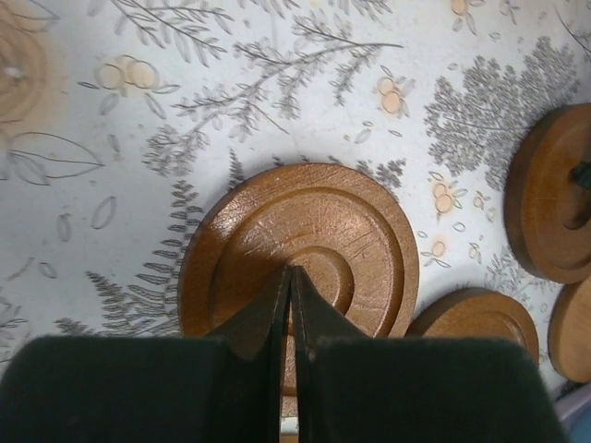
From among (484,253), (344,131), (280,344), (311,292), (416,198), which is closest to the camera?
(280,344)

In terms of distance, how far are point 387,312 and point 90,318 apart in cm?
12.4

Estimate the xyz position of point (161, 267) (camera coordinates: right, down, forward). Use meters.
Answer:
(-0.051, 0.015, 0.134)

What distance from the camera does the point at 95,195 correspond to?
0.122 metres

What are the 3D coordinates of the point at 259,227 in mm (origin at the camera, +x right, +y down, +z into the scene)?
(-15, 0, 138)

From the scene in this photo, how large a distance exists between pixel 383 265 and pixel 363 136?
59 mm

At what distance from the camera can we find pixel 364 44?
0.154 m

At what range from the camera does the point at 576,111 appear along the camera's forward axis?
204 mm

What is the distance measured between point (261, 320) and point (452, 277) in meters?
0.143

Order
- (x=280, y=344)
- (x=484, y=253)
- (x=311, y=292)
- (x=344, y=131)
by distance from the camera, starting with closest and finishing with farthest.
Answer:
(x=280, y=344) → (x=311, y=292) → (x=344, y=131) → (x=484, y=253)

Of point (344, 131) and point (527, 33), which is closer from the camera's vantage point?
point (344, 131)

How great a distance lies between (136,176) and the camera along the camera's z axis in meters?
0.126

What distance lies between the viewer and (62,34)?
11.2 centimetres

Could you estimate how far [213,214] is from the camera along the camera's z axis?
0.431 ft

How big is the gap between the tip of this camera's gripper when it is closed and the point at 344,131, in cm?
6.5

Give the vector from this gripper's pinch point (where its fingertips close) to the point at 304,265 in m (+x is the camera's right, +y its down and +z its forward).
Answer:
(0.006, -0.003, 0.000)

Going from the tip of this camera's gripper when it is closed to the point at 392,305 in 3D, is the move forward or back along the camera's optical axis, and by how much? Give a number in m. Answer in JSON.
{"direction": "forward", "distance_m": 0.020}

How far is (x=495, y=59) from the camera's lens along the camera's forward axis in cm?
18.5

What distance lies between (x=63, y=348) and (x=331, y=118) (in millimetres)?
138

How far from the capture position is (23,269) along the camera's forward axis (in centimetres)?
11.7

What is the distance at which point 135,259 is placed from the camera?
5.13 inches

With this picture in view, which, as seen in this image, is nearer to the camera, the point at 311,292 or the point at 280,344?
the point at 280,344

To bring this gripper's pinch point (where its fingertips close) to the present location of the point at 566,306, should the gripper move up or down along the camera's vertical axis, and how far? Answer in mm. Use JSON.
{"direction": "down", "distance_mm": 34}

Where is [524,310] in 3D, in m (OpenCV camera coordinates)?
(0.132, 0.049, 0.206)

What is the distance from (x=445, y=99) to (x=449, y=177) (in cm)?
3.9
